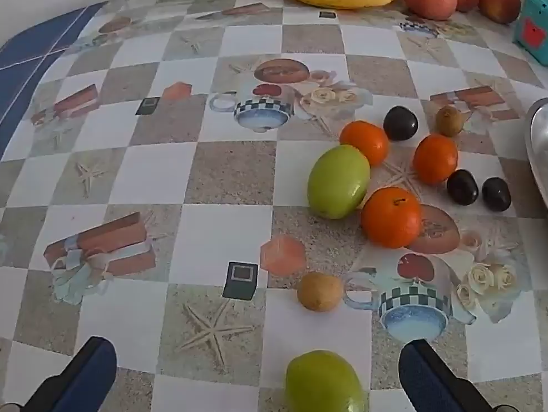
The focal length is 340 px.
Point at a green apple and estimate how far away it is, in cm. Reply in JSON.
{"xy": [339, 175], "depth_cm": 20.6}
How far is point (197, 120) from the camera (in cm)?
28.6
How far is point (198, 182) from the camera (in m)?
0.256
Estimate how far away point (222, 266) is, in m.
0.224
